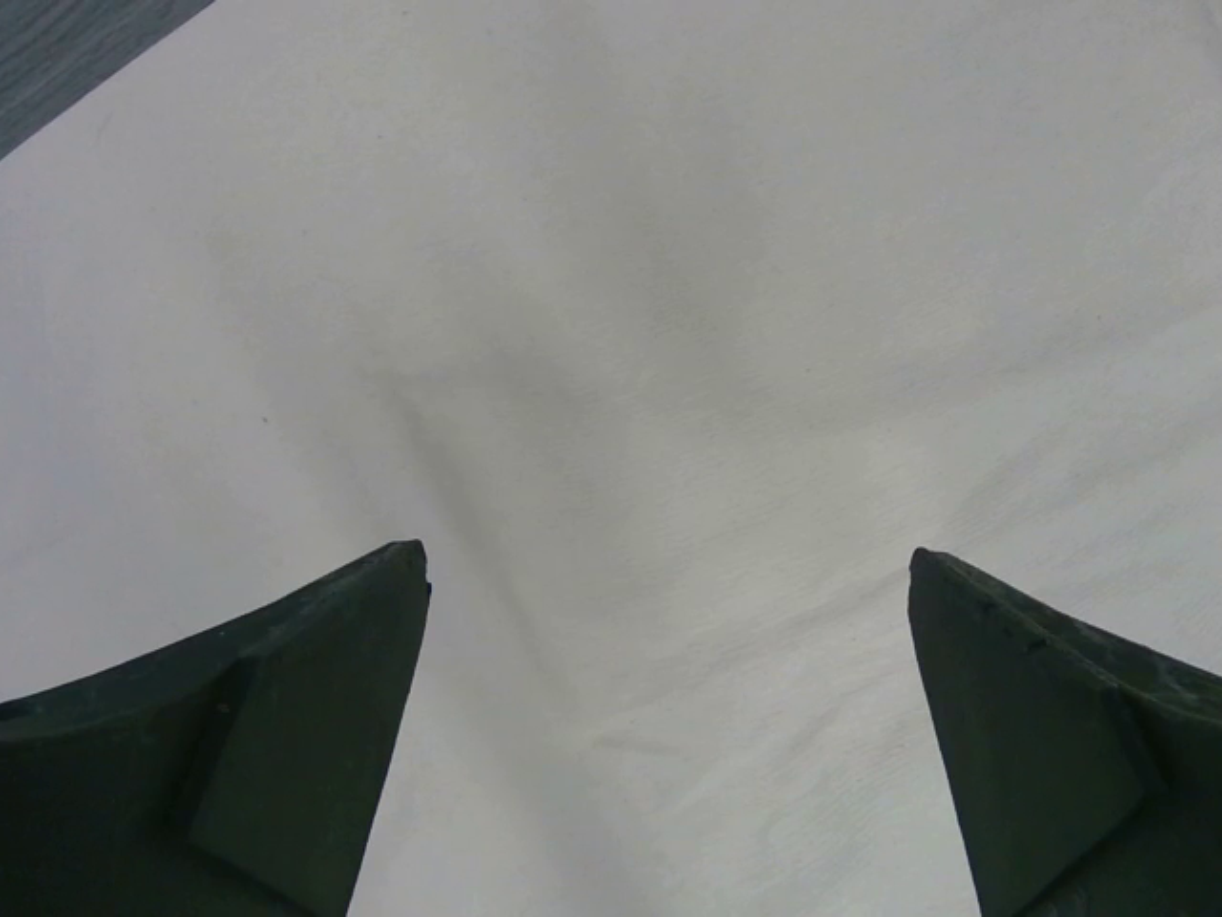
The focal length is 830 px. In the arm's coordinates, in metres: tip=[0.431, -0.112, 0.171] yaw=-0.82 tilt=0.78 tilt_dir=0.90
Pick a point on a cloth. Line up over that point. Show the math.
Cloth: at (671, 300)
Spot straight below the gripper: (729, 469)
Offset right in the picture ≈ -0.020 m
Offset up in the picture ≈ 0.059 m
Picture right, in the arm's axes = (cos(yaw), sin(yaw)) = (cos(-0.82), sin(-0.82)) = (0.682, -0.731)
Picture up, in the arm's axes = (-sin(yaw), cos(yaw)) = (0.731, 0.682)
Move = offset right · picture right + offset up · picture up = -0.020 · (0.682, -0.731) + 0.059 · (0.731, 0.682) = (0.029, 0.055) m
New position = tip + move = (0.431, -0.112) + (0.029, 0.055) = (0.460, -0.057) m
Length of the move = √(0.029² + 0.055²) = 0.062 m
Lined up already (within 0.02 m)? 0.062 ≥ 0.02, so no
